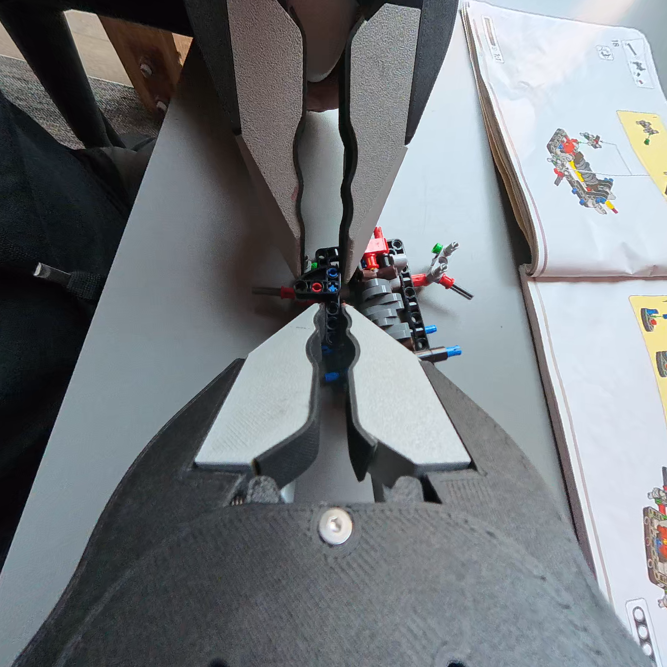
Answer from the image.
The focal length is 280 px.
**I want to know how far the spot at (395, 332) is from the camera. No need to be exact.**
~0.14 metres.

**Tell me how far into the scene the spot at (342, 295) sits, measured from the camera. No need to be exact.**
~0.17 metres.

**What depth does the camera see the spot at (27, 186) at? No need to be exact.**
~0.15 metres.

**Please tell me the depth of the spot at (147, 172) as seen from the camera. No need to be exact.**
~0.17 metres.

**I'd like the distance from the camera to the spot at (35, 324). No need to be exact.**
~0.15 metres.

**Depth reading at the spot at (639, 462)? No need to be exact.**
~0.18 metres.

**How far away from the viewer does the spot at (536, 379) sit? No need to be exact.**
~0.18 metres.

